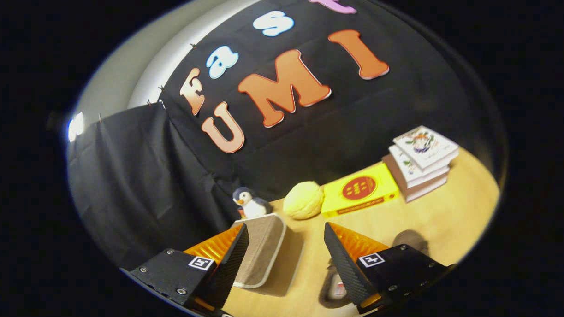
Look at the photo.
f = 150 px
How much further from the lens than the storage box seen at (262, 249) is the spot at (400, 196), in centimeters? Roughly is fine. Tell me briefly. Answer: The spot at (400, 196) is farther by 7 cm.
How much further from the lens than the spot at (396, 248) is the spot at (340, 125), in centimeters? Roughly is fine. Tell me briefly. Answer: The spot at (340, 125) is farther by 55 cm.
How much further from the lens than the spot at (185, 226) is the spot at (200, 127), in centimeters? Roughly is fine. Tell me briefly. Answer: The spot at (200, 127) is farther by 17 cm.
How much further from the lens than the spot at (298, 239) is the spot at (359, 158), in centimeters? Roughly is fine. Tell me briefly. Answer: The spot at (359, 158) is farther by 25 cm.
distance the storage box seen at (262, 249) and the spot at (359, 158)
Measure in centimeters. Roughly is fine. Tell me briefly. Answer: I'd say 60 cm.
